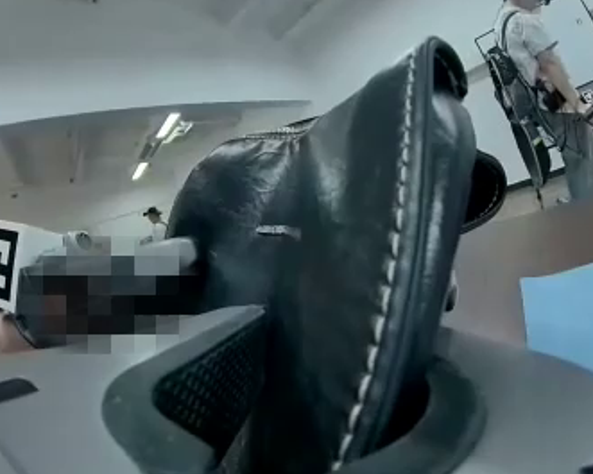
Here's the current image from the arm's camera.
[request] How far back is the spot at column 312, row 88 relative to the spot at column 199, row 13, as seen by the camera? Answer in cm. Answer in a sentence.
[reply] The camera's distance to the spot at column 312, row 88 is greater than its distance to the spot at column 199, row 13 by 120 cm.
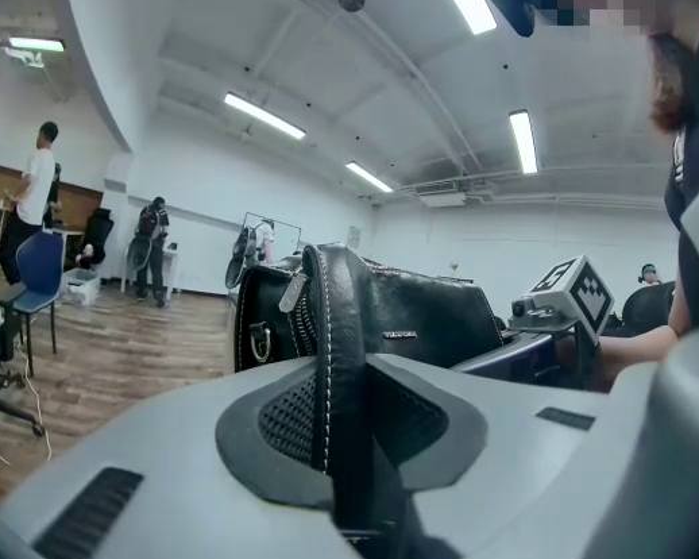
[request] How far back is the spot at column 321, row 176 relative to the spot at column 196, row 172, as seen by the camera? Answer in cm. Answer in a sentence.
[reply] The camera's distance to the spot at column 321, row 176 is greater than its distance to the spot at column 196, row 172 by 170 cm.
